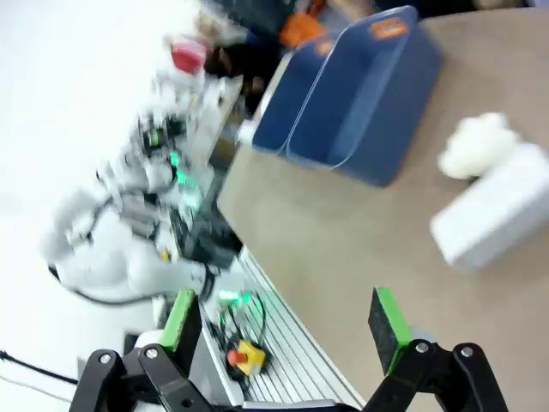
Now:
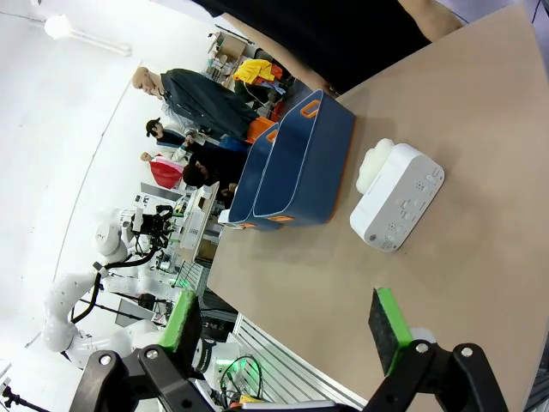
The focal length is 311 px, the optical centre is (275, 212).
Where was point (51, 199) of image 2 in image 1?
[63, 88]
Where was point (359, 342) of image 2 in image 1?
hidden
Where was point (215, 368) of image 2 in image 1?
[217, 301]
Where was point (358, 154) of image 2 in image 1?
[445, 111]
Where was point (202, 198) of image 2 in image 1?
[222, 98]
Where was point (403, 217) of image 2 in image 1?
[508, 242]
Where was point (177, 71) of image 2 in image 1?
out of view
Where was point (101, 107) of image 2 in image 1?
out of view
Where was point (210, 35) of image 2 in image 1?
out of view
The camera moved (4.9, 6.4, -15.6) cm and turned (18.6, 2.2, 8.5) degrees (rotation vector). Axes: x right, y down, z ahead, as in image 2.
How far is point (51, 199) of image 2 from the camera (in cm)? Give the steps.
In image 1: (63, 88)
Lens distortion: too large to triangulate
Estimated depth ≈ 378.7 cm
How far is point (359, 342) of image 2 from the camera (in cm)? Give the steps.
In image 1: hidden, so can't triangulate
Estimated depth ≈ 40.6 cm
